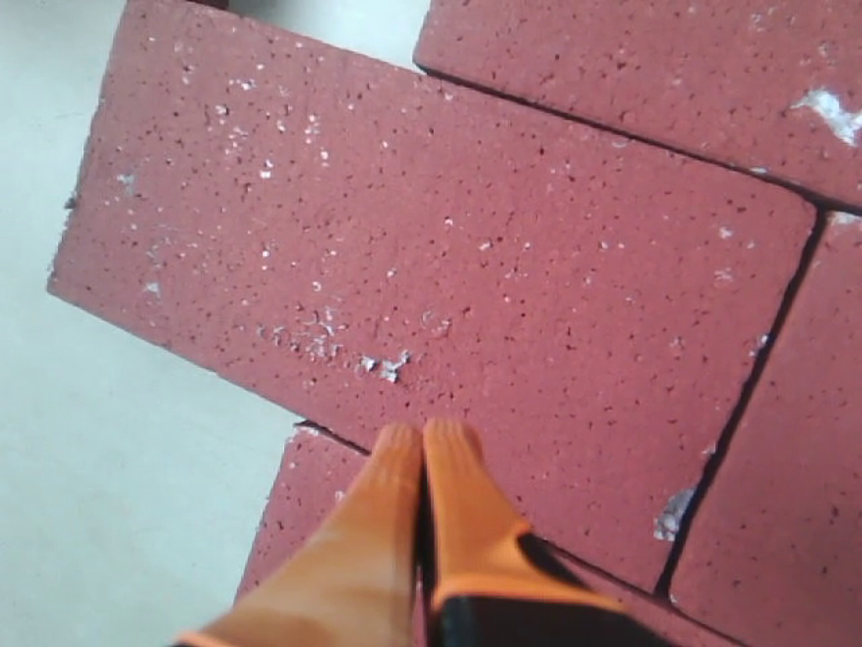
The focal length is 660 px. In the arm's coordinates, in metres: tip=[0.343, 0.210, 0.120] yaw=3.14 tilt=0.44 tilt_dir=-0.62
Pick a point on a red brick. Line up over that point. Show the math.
Red brick: at (771, 566)
Going straight down, the gripper lands at: (525, 375)
Offset right in the image ≈ 0.069 m
Offset up in the image ≈ -0.046 m
Image right, in the arm's axes = (cos(yaw), sin(yaw)) = (cos(3.14), sin(3.14)) = (-1.000, 0.002)
Image up, in the arm's axes = (-sin(yaw), cos(yaw)) = (-0.002, -1.000)
Move = offset right × image right + offset up × image up = 0.069 × (-1.000, 0.002) + (-0.046) × (-0.002, -1.000) = (-0.069, 0.046) m
New position = tip + move = (0.343, 0.210) + (-0.069, 0.046) = (0.274, 0.256) m
Length of the move = √((-0.069)² + 0.046²) = 0.083 m
Lined up to begin with (within 0.02 m)? 0.083 ≥ 0.02, so no
